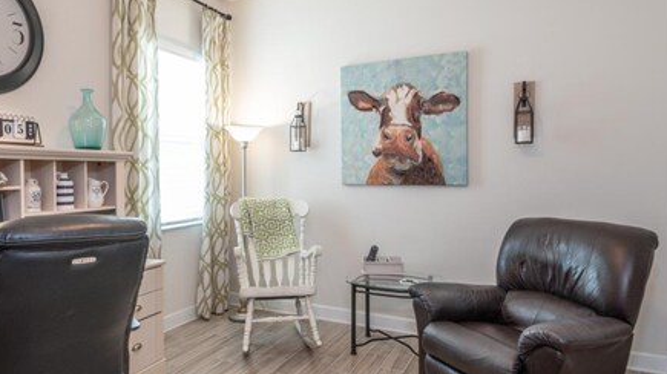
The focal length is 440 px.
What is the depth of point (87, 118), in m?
2.62
